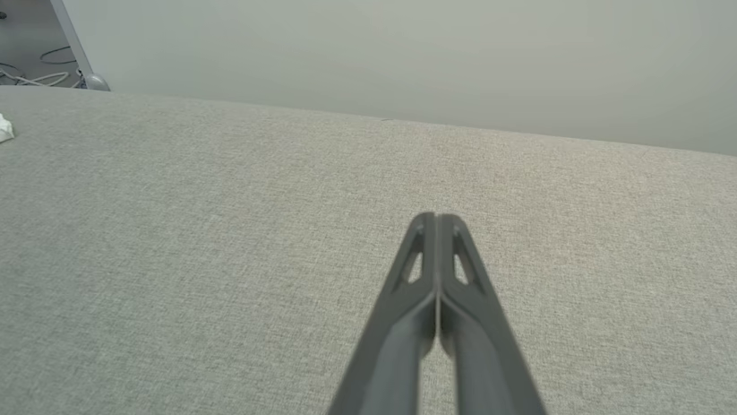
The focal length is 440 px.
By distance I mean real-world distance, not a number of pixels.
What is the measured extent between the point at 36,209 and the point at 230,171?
0.14 meters

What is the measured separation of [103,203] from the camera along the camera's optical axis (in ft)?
1.14

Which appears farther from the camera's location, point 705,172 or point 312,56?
point 312,56

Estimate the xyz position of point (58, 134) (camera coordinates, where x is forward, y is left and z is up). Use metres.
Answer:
(0.441, 0.292, 0.070)

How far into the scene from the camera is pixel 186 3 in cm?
69.4

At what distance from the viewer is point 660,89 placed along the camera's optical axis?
0.54m

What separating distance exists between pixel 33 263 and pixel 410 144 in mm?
295

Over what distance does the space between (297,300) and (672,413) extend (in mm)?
211

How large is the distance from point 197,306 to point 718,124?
0.66m

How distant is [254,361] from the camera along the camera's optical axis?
0.24 meters

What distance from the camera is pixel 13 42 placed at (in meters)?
1.76

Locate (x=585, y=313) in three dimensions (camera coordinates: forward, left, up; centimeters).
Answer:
(25.2, -13.0, -6.4)

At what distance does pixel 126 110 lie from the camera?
0.48 m

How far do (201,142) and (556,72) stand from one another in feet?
1.50

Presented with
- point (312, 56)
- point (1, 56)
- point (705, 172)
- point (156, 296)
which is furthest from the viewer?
point (1, 56)

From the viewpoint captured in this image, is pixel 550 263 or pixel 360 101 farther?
pixel 360 101

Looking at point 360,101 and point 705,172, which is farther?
point 360,101

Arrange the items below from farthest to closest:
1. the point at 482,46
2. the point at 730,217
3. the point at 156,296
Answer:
1. the point at 482,46
2. the point at 730,217
3. the point at 156,296

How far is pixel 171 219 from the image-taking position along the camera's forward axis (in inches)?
13.04

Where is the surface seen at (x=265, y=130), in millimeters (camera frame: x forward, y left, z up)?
(440, 100, 75)

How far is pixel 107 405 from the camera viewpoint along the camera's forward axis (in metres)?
0.23

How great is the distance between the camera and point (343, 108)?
0.72 meters

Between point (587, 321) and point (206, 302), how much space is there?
0.742 ft
